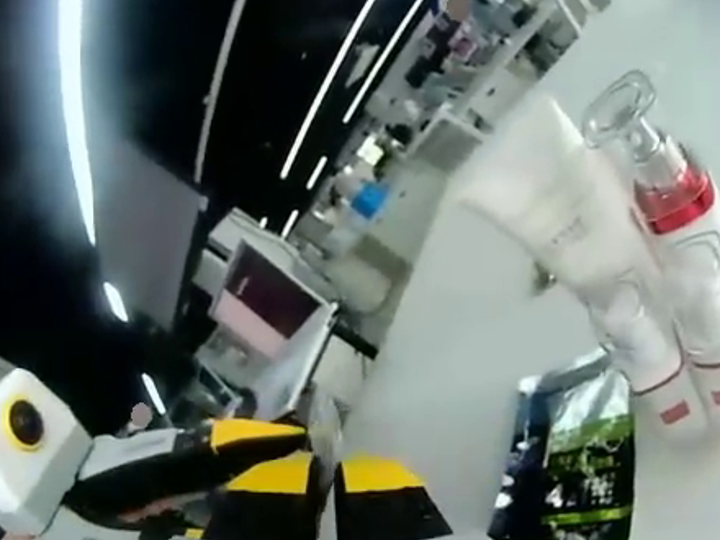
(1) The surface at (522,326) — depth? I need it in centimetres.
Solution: 34.7
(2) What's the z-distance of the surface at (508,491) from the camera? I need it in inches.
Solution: 8.1
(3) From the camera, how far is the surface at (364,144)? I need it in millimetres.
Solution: 4535
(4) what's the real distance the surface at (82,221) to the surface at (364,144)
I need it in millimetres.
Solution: 3556
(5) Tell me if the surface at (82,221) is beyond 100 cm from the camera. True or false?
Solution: True
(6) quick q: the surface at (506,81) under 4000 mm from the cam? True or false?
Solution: True
